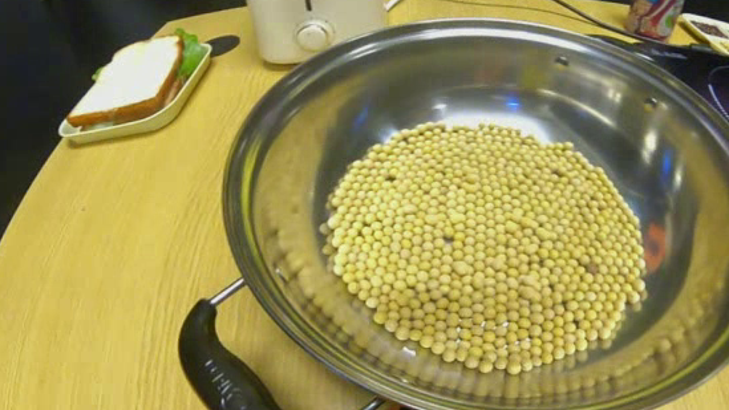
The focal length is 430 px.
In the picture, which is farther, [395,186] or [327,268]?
[395,186]

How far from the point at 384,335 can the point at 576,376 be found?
0.280 ft

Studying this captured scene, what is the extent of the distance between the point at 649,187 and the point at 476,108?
12.4 centimetres

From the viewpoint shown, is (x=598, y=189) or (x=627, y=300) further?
(x=598, y=189)

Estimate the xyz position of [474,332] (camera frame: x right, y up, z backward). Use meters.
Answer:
(0.048, -0.065, -0.177)

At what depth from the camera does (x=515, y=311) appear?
181mm

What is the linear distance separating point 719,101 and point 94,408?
47.5 cm

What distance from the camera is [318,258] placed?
0.661 ft

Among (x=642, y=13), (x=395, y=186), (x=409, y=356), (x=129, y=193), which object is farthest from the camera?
(x=642, y=13)

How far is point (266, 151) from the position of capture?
20.2 centimetres

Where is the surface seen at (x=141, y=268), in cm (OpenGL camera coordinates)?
(-14.1, -4.2, -23.8)

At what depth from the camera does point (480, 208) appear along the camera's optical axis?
22.2 cm

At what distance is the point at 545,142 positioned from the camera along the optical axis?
0.25 metres

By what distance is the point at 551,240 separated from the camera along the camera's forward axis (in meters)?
0.20

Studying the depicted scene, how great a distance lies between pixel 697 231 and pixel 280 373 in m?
0.23

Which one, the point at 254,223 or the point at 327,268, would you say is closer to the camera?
the point at 254,223

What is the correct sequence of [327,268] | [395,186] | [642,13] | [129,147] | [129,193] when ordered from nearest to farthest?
[327,268], [395,186], [129,193], [129,147], [642,13]

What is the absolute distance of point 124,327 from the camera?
21.0cm

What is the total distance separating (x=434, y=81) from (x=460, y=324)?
0.565 ft

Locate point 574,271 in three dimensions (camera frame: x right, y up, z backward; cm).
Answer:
(10.4, -3.7, -19.0)

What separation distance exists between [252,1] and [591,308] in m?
0.36

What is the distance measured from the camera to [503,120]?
26.0 centimetres

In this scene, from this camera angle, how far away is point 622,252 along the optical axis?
193 millimetres
